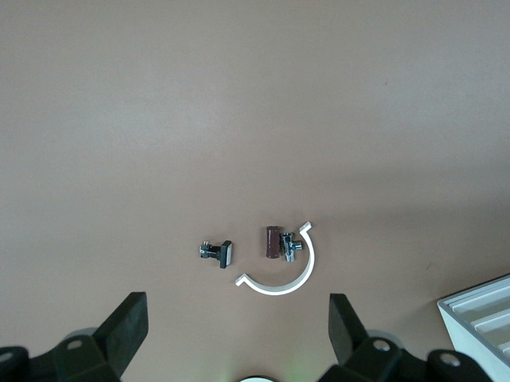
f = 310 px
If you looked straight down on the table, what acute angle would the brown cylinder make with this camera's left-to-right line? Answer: 90 degrees.
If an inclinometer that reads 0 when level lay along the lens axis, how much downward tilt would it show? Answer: 80 degrees.
